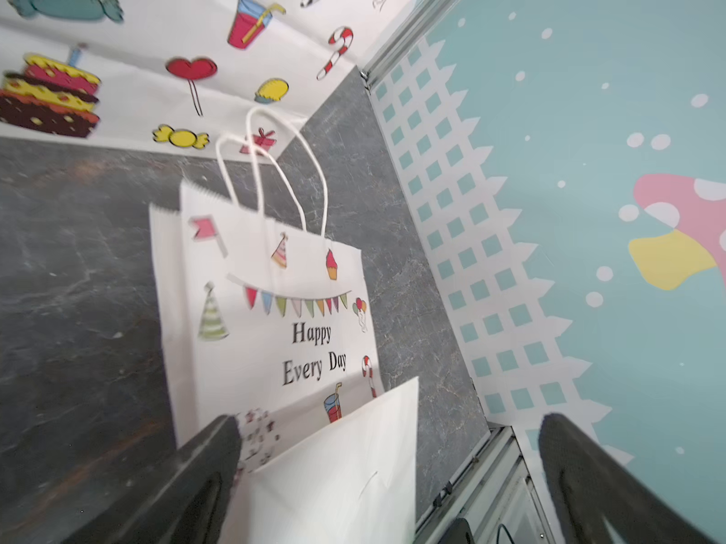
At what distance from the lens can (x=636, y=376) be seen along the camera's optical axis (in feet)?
1.281

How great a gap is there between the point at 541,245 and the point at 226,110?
45.9cm

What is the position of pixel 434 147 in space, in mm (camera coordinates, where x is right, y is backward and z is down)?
(145, -595, -235)

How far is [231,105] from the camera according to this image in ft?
0.778

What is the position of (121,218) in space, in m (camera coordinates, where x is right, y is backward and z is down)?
(-0.168, -0.225, -0.036)

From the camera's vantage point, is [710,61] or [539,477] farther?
[539,477]

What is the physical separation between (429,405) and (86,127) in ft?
1.310

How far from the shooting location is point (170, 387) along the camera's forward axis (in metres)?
0.208

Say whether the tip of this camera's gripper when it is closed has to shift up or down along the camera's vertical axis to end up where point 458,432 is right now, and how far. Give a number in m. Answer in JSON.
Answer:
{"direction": "down", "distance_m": 0.151}

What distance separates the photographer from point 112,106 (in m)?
0.204

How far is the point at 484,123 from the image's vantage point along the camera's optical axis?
1.726ft

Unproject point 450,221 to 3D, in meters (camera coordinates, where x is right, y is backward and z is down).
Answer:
(0.170, -0.573, -0.092)

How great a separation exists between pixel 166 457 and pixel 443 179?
0.548 meters

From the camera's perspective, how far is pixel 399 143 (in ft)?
2.131

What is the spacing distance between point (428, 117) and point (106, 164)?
536mm

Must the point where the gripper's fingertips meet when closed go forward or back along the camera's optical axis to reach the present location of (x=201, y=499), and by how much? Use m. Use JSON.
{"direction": "back", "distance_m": 0.019}

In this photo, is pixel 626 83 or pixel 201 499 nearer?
pixel 201 499

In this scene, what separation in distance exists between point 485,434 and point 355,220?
35.3 cm

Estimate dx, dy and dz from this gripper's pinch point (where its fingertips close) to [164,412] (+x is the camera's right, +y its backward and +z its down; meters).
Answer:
(-0.130, -0.105, 0.034)

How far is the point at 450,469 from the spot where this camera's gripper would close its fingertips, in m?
0.335

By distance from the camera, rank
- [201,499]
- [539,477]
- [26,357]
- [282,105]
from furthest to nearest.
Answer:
[539,477]
[282,105]
[26,357]
[201,499]

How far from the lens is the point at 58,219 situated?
7.95 inches

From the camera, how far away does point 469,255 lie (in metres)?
0.548

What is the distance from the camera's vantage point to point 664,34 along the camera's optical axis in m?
0.364

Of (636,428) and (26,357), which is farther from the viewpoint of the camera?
(636,428)

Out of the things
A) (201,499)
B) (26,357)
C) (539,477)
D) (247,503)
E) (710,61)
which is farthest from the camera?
(539,477)

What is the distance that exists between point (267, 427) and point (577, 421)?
1.484 feet
